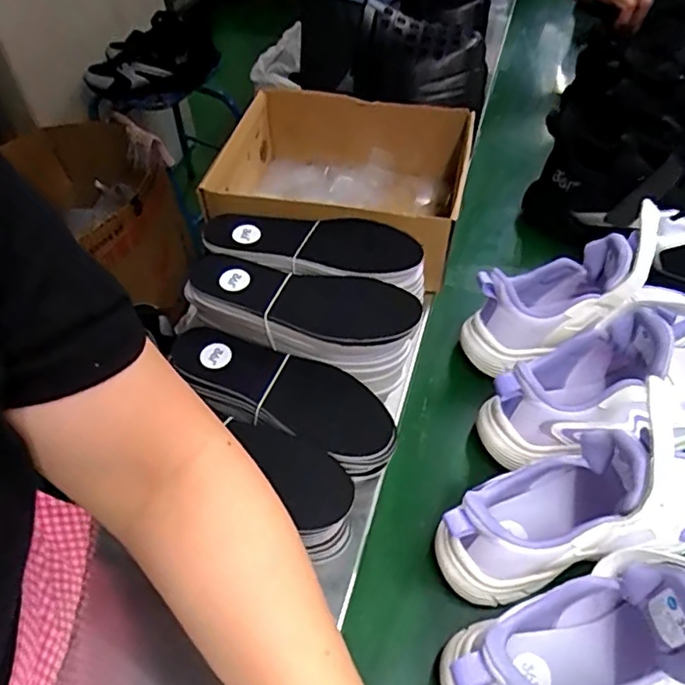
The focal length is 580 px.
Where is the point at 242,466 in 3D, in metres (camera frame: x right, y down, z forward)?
(-0.052, 0.064, 0.301)

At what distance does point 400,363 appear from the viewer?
53.1 centimetres

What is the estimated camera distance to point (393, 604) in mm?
455

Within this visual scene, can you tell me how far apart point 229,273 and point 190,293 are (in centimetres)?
3.9

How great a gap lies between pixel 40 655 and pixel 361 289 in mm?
352

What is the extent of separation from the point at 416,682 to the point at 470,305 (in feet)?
1.257

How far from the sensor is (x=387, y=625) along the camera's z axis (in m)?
0.443

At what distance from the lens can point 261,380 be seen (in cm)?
50.8

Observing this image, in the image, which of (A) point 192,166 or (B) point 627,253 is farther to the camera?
(A) point 192,166

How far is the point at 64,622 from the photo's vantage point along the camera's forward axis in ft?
1.322

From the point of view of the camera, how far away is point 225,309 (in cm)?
51.7

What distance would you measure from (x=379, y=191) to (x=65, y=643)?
22.00 inches

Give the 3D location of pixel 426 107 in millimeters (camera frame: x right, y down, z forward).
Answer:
(100, -281, 697)

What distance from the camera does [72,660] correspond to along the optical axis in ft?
1.363

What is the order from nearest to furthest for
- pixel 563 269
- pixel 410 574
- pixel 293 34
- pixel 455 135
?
1. pixel 410 574
2. pixel 563 269
3. pixel 455 135
4. pixel 293 34

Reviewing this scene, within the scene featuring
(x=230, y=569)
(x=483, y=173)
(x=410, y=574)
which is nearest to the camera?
(x=230, y=569)

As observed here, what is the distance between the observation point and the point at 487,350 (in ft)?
1.868

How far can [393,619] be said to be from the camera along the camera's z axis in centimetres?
44.6

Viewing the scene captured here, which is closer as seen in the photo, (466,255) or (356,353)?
(356,353)

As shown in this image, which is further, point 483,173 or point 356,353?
point 483,173

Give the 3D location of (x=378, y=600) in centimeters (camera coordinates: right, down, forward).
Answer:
(2.8, 20.3, 45.8)

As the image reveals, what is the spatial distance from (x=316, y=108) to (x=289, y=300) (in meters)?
0.332

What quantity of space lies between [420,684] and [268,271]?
351 mm
